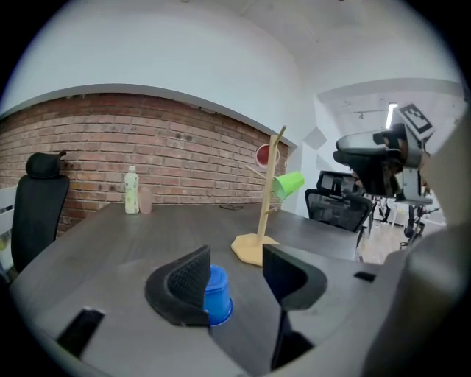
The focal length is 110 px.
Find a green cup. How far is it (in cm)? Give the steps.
Position in the image: (285, 185)
Edge pixels: (282, 175), (294, 191)
Apparent size = √((294 - 282)² + (191 - 175)²) = 20 px
True size ≈ 5.4 cm
Depth = focal length · true size / apparent size = 110 · 5.4 / 20 = 29.7 cm
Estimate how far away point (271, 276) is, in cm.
7.5
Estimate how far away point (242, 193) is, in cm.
95.9
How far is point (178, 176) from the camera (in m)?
0.675
